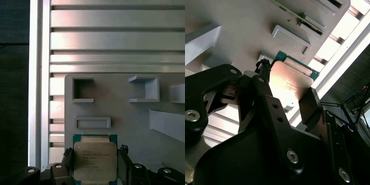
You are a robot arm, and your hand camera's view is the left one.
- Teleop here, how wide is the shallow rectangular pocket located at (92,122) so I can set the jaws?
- 1.9 centimetres
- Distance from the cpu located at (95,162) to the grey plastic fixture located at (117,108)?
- 12.0 centimetres
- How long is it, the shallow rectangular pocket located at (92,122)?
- 5.6 centimetres
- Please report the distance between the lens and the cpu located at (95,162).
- 15.1 centimetres
